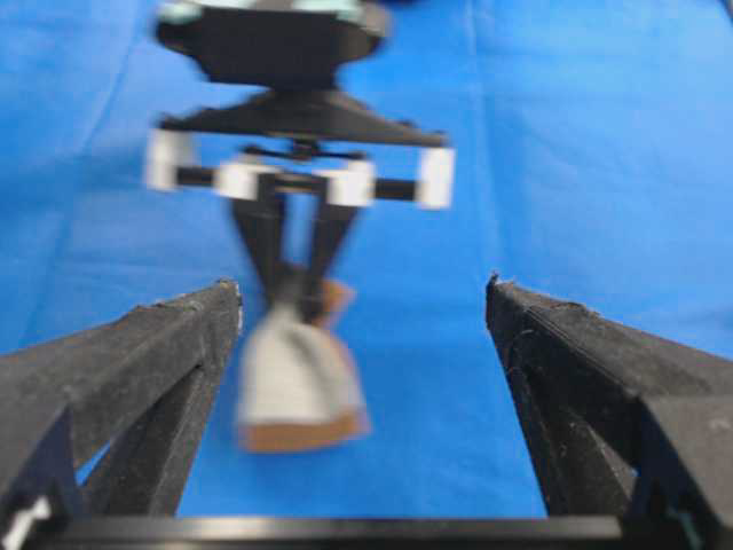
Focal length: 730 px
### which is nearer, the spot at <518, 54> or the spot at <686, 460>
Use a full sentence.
Checking the spot at <518, 54> against the spot at <686, 460>, the one with less depth is the spot at <686, 460>.

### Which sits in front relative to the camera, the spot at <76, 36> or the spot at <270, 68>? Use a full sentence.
When the spot at <76, 36> and the spot at <270, 68> are compared by distance to the camera, the closer is the spot at <270, 68>.

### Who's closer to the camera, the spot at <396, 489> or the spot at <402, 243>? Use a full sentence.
Of the spot at <396, 489> and the spot at <402, 243>, the camera is closer to the spot at <396, 489>.

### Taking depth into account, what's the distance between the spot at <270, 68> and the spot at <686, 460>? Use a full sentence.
The Euclidean distance from the spot at <270, 68> to the spot at <686, 460> measures 22.0 cm.

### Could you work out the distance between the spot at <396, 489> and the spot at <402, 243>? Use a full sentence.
The segment joining the spot at <396, 489> and the spot at <402, 243> has a length of 14.9 cm.

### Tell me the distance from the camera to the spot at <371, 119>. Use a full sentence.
The camera sees the spot at <371, 119> at a depth of 30.7 cm.

